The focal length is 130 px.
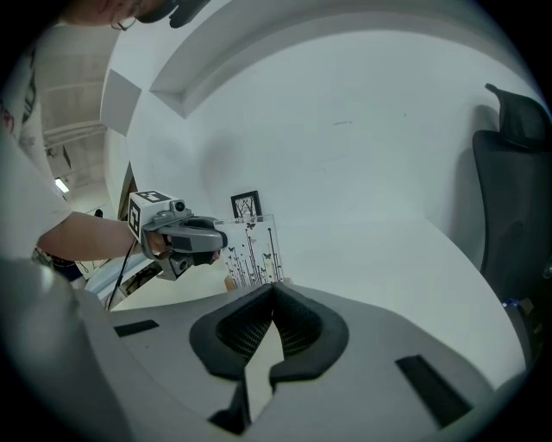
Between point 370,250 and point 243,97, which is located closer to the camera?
point 370,250

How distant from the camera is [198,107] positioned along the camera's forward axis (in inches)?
15.44

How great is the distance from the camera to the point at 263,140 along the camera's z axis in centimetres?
36.3

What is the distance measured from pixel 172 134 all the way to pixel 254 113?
0.365 m

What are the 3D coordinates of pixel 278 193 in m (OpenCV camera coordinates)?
(0.008, -0.077, 0.410)

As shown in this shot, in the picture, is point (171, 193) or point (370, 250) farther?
point (171, 193)

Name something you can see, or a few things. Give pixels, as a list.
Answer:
- clear card (253, 251)

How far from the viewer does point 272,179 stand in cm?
40.0

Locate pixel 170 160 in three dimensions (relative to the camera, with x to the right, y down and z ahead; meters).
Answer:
(-0.412, -0.226, 0.403)

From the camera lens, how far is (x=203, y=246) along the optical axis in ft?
0.508

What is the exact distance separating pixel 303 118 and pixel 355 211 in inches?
11.61

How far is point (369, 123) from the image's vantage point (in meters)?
0.241

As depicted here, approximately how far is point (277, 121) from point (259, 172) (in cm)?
16.5

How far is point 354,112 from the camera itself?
24.5 centimetres

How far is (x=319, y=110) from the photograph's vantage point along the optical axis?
0.276m

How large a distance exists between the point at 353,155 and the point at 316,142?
101mm

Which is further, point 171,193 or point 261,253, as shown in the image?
point 171,193

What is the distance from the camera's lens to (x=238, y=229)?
15.3 centimetres
